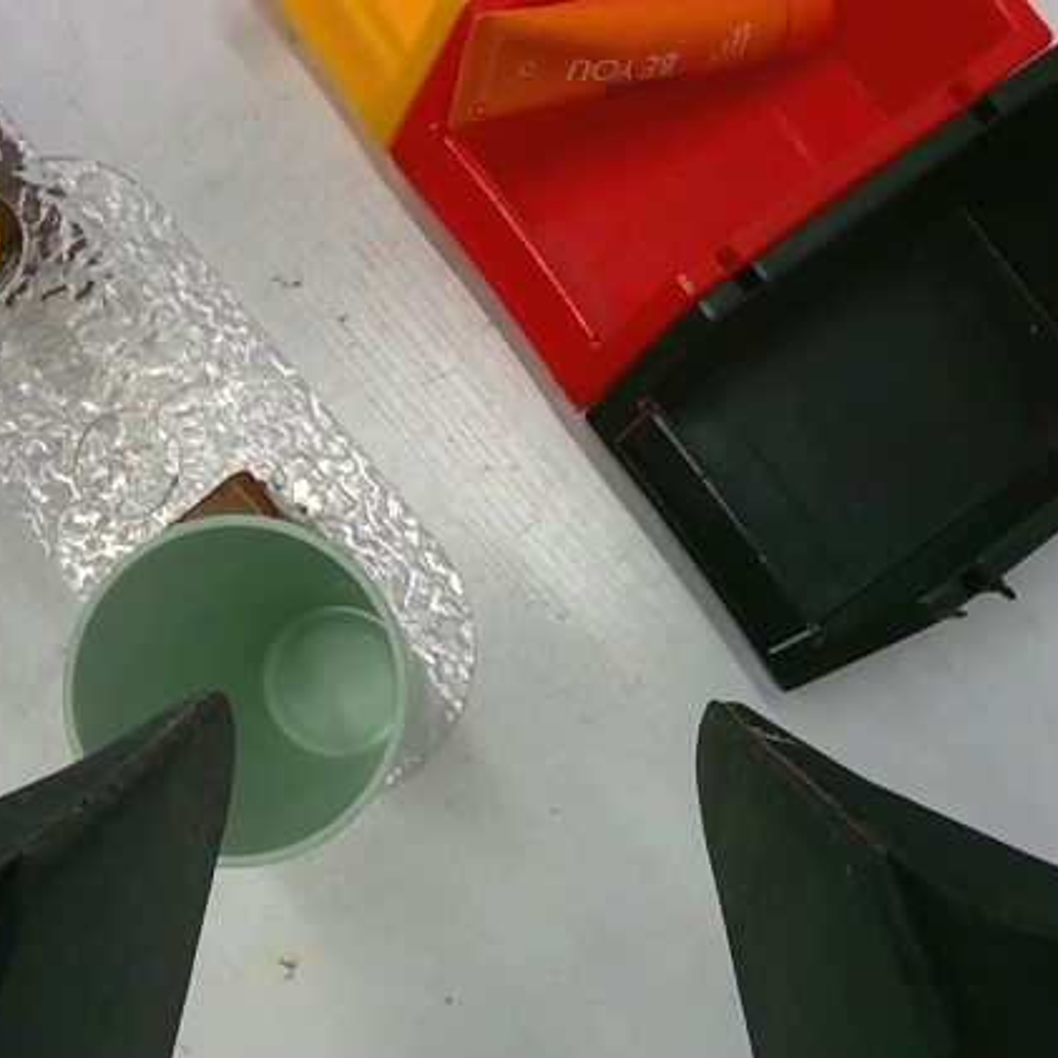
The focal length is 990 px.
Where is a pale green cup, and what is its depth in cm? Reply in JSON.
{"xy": [247, 609], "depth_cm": 32.7}
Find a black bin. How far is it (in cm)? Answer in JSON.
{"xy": [1019, 315], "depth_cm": 36.7}
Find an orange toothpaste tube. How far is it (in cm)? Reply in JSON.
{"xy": [566, 51], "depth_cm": 32.5}
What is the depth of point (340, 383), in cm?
38.5
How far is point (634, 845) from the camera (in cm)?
36.5
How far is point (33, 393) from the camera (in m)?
0.389
